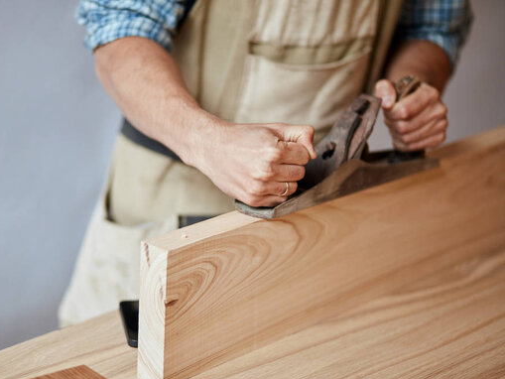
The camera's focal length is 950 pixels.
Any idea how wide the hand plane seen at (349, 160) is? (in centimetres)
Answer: approximately 7.4 cm
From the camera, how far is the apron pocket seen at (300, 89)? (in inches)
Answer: approximately 49.7 in
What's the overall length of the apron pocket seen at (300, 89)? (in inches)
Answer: approximately 6.7 in
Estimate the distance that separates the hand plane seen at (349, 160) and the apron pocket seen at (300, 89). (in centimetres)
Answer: approximately 27.9 cm
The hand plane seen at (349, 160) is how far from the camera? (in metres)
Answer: approximately 1.005 m
